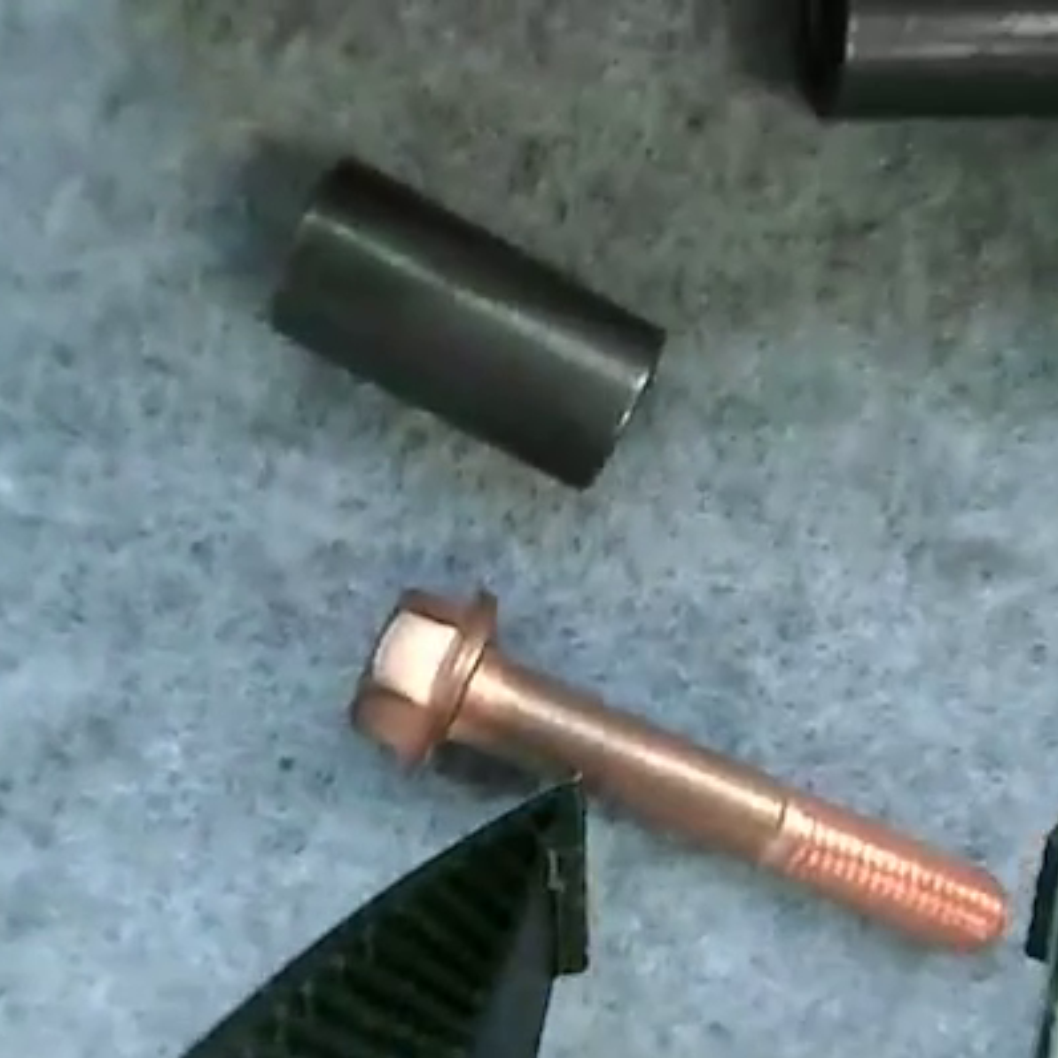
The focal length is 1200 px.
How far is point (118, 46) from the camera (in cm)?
11.6
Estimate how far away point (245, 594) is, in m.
0.12
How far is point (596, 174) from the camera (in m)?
0.12
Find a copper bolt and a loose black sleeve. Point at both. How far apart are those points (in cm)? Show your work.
Copper bolt: at (673, 780), depth ~ 12.4 cm
Loose black sleeve: at (469, 322), depth ~ 10.9 cm
Difference across the image ~ 4.7 cm
Depth difference = 12.4 - 10.9 = 1.5 cm
Distance = sqrt(difference across the image**2 + depth difference**2) = sqrt(4.7**2 + 1.5**2) = 4.9 cm
